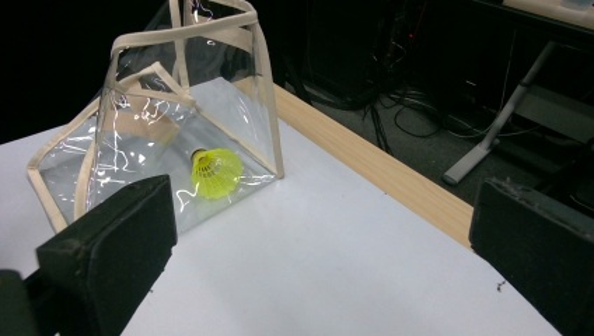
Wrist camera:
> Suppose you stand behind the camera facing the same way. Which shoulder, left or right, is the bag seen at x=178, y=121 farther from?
right
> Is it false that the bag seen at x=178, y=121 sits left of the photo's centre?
no
